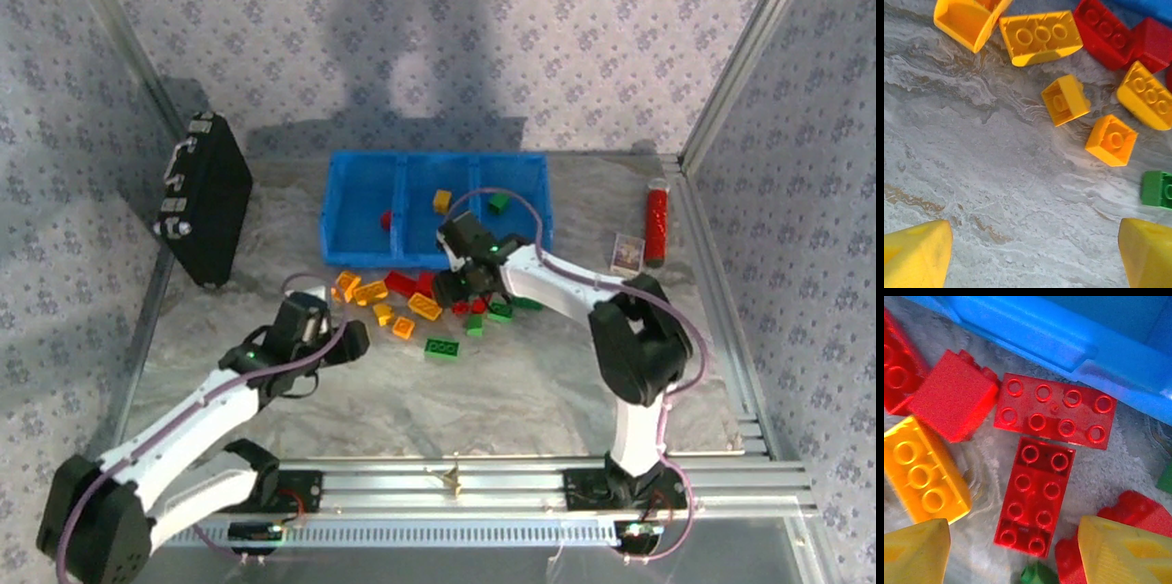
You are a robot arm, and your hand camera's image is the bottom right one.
Prompt: From the camera, how far is the red eight-stud brick at (1036, 494) (centimeters)? A rough figure will do. Number only.
Response: 13

Prompt: What's the 3D distance the surface at (923, 473) to the red eight-stud brick at (1036, 494) (centimeters)? A rough figure will do. Number only.
Response: 7

Prompt: How far is the surface at (1028, 342) from me, looking through this camera (centimeters)? A rough figure will do. Number only.
Response: 11

Prompt: Say which is more distant from the camera: the surface at (1059, 341) or the surface at (1110, 547).
Response: surface at (1059, 341)

Prompt: distance from camera to the surface at (965, 382) (centimeters)? A rough figure will do. Number only.
Response: 12

Prompt: Give an estimate of the distance between the surface at (1052, 343) and the surface at (1110, 547). I need it in centimeters. A rough figure will do. Number only.
Response: 8

